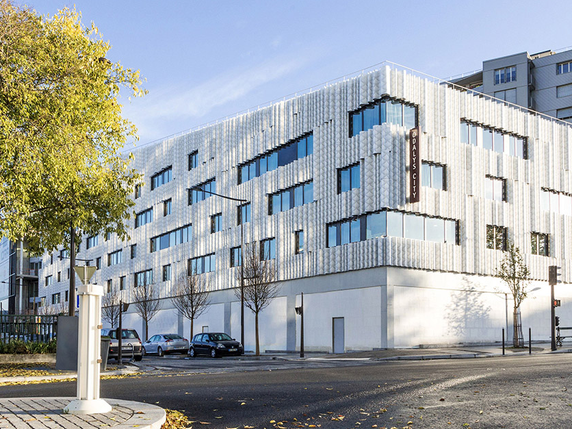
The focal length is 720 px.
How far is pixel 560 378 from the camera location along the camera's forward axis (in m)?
14.2

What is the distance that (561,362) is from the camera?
66.6 ft

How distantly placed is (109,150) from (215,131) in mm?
33208

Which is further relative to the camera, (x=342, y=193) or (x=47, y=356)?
(x=342, y=193)

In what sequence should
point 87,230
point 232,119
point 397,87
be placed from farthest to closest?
point 232,119
point 397,87
point 87,230

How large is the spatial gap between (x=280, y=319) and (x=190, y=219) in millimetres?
14415

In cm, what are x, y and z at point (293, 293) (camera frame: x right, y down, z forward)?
(45, 502, 4579)

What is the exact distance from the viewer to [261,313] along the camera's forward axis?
49.3 meters

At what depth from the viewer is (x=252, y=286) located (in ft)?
137

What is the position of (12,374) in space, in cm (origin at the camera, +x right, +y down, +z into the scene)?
(-762, 446, 1991)

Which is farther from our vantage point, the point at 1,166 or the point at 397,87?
the point at 397,87

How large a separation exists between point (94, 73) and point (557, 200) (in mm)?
36392

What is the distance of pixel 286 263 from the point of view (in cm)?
4609

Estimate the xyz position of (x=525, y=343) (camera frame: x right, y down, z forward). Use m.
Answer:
(14.37, 7.71, 43.91)

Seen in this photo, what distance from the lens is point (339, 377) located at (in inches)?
650

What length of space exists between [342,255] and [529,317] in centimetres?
1343

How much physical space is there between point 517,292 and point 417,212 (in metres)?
7.03

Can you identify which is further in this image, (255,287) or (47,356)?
(255,287)

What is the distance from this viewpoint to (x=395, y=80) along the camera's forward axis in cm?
4003

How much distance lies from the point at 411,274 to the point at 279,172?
12.1 metres

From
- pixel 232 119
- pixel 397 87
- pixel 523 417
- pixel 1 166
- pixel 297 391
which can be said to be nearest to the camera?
pixel 523 417

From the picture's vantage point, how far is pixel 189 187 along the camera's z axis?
2302 inches

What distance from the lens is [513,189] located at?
149 feet
